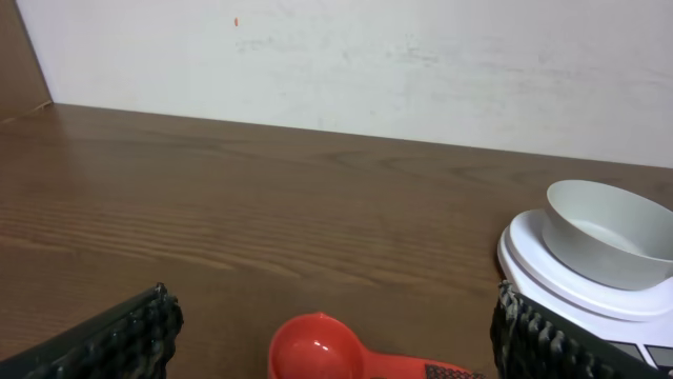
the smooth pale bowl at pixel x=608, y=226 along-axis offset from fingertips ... 22 centimeters
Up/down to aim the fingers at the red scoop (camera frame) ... down
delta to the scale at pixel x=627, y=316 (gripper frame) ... 23 centimeters to the right / 14 centimeters down / 13 centimeters forward
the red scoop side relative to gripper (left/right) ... left
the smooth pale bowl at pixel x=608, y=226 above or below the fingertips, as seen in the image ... above
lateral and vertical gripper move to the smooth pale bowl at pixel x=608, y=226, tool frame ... 28 centimeters to the right / 11 centimeters down
